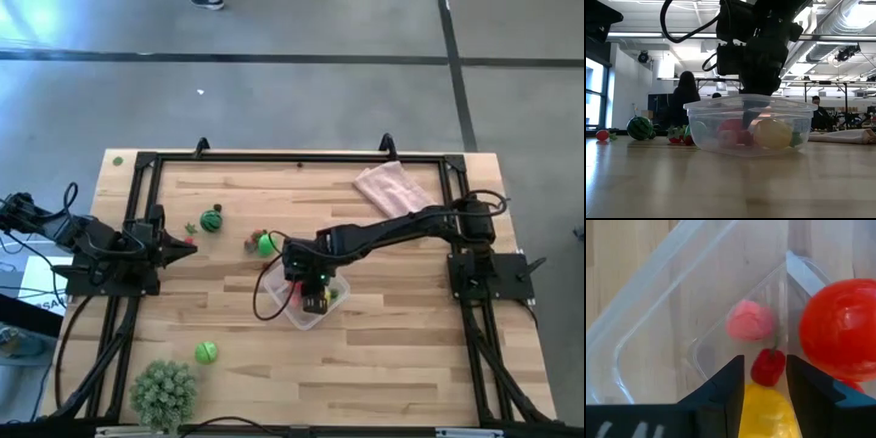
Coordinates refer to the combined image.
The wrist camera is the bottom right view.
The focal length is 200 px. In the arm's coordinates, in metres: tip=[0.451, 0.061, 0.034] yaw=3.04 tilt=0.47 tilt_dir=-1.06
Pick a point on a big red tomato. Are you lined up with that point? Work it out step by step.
Big red tomato: pixel (857, 329)
Going straight down, the gripper lands at: (771, 360)
Offset right in the image: about 0.043 m
Offset up in the image: about 0.019 m
Image right, in the arm's axes = (cos(yaw), sin(yaw)) = (cos(3.04), sin(3.04)) = (-0.995, 0.101)
Image up, in the arm's axes = (-sin(yaw), cos(yaw)) = (-0.101, -0.995)
Move = offset right * image right + offset up * image up = 0.043 * (-0.995, 0.101) + 0.019 * (-0.101, -0.995) = (-0.045, -0.015) m
Goal = tip + move = (0.451, 0.061) + (-0.045, -0.015) = (0.406, 0.046) m
Length of the move = sqrt((-0.045)^2 + (-0.015)^2) = 0.047 m
Lined up (within 0.02 m)? 0.047 >= 0.02, so no
